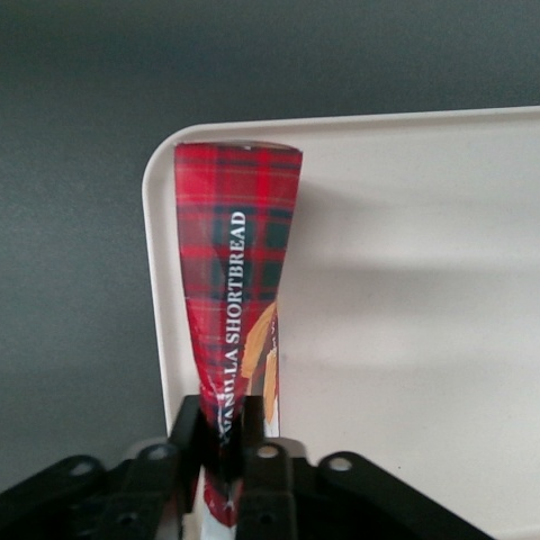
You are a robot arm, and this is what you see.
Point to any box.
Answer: (235, 259)
